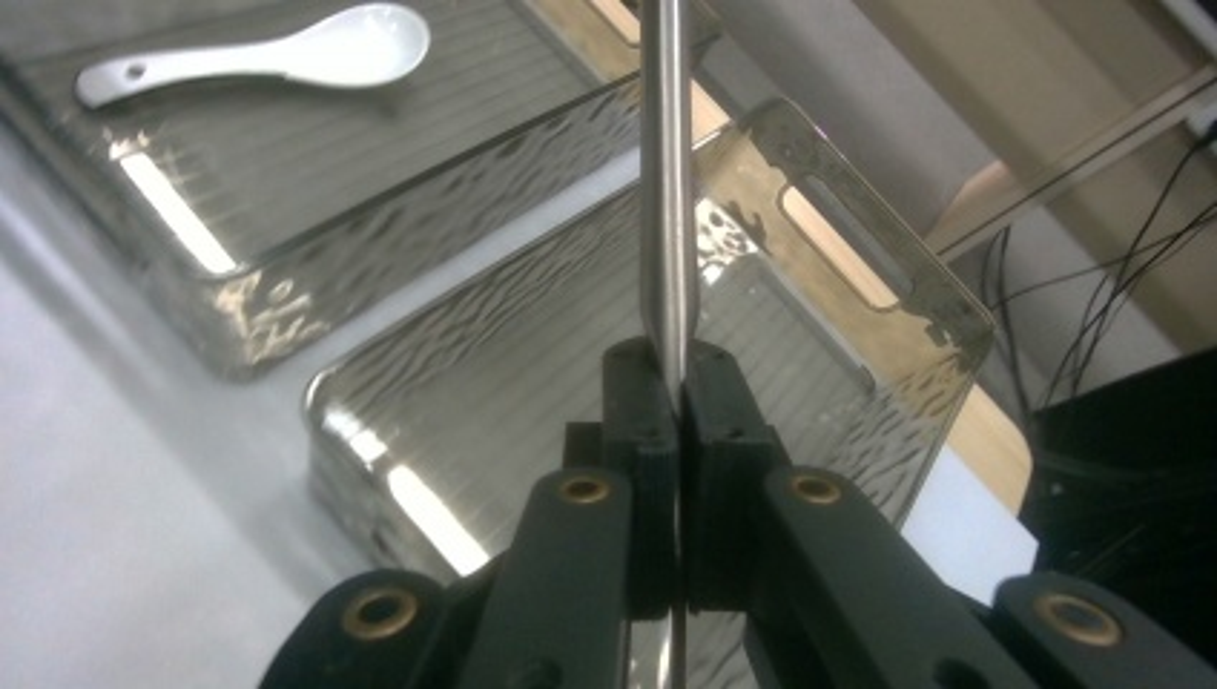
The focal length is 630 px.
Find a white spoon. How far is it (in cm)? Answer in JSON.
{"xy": [360, 50], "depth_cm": 27.3}
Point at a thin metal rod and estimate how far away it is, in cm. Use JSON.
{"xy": [670, 236], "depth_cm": 9.6}
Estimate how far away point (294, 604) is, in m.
0.19
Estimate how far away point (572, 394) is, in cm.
26.8
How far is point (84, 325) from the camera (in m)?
0.20
